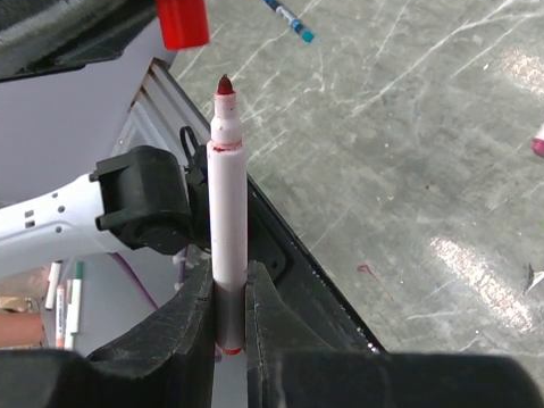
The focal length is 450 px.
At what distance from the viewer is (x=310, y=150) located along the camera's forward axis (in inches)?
16.96

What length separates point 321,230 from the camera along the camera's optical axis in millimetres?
410

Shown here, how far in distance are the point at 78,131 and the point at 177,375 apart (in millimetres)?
676

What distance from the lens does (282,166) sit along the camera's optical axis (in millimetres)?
453

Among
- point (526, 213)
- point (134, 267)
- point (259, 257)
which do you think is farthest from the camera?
point (134, 267)

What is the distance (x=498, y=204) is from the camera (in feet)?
1.02

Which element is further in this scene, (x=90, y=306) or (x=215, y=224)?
(x=90, y=306)

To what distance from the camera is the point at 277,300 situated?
0.10 meters

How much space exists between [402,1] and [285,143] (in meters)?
0.16

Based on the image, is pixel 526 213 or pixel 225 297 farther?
pixel 526 213

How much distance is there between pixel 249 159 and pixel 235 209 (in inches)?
15.16

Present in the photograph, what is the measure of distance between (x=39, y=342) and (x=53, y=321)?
0.294ft

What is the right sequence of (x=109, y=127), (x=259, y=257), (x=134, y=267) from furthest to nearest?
(x=109, y=127)
(x=134, y=267)
(x=259, y=257)

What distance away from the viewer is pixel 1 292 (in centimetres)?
75.6

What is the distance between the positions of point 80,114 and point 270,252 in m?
0.39

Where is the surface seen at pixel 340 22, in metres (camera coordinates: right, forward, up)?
(0.063, 0.426, 0.170)

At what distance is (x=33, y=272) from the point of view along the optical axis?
80.1cm

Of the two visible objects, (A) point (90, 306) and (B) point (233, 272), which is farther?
(A) point (90, 306)

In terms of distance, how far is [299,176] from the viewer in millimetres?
436

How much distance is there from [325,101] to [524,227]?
0.671 feet

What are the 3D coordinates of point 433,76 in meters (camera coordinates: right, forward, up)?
(0.125, 0.355, 0.099)

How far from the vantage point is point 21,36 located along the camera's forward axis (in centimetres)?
9.5

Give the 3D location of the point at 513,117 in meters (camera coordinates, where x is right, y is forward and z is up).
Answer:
(0.164, 0.312, 0.058)
